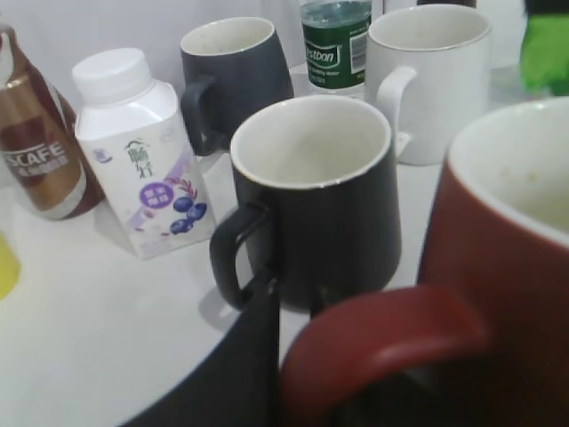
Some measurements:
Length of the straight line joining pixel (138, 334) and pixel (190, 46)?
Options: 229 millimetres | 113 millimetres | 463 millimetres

229 millimetres

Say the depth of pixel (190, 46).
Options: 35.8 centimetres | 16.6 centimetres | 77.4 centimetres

35.8 centimetres

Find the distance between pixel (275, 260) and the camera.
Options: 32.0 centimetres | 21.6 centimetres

21.6 centimetres

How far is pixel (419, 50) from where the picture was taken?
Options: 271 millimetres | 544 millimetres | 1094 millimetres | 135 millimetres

271 millimetres

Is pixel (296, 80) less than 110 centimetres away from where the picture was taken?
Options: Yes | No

Yes

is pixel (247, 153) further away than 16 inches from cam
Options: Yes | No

No

